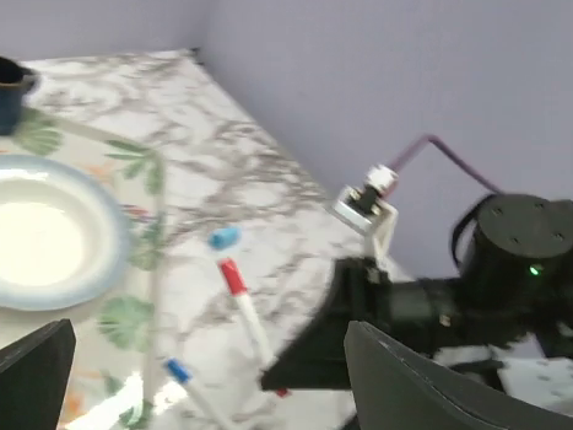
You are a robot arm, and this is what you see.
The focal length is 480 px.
> Estimate how far the white plate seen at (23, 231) sits to the left or right of the gripper tips. A rough figure will do.
Maybe 0.22 metres to the left.
> In 3D, how far are the fingertips from the light-blue marker seen at (176, 369)? A rough figure will do.
Approximately 0.39 metres.
> Advance the TCP 0.1 metres along its approach direction: would it remain short of the white plate? Yes or no?
Yes.
